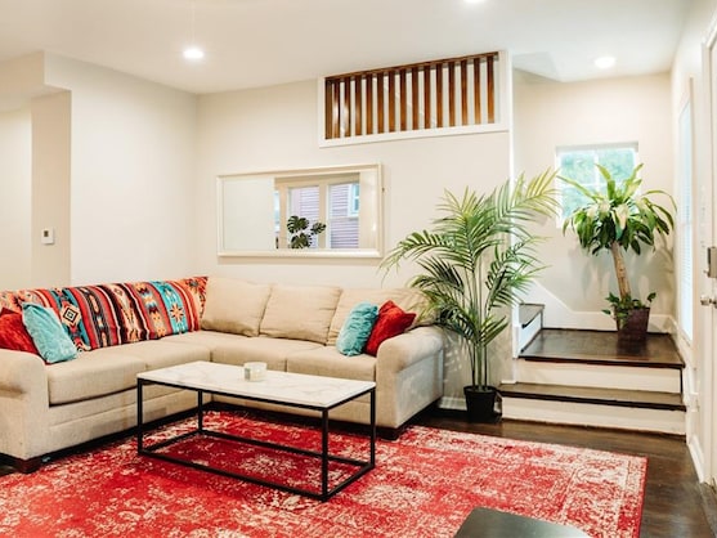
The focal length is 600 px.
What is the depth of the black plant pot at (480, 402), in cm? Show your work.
Edge pixels: (465, 403), (501, 403)
True size ≈ 24.9 cm
Size in the image = 501 - 465 = 36 px
Depth = focal length · true size / size in the image = 600 · 24.9 / 36 = 415.0 cm
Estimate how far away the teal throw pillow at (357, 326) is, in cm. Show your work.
Edge pixels: (367, 302), (345, 355)
True size ≈ 38.4 cm
Size in the image = √((367 - 345)² + (355 - 302)²) = 57 px
Depth = focal length · true size / size in the image = 600 · 38.4 / 57 = 404.2 cm
